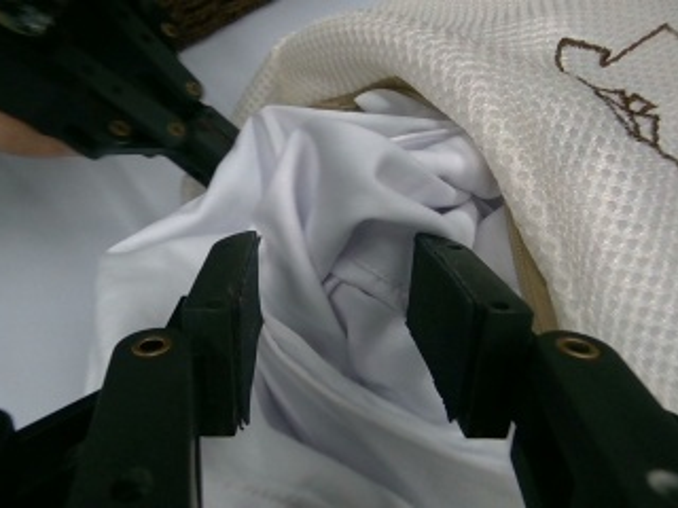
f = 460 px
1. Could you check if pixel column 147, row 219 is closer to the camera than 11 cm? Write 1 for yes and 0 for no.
0
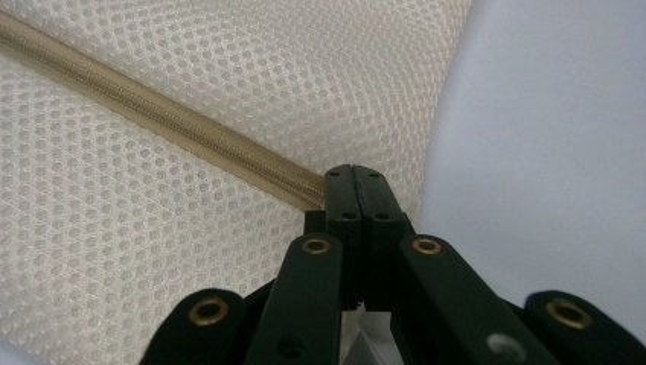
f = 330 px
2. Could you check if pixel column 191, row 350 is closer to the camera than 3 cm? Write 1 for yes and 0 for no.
0
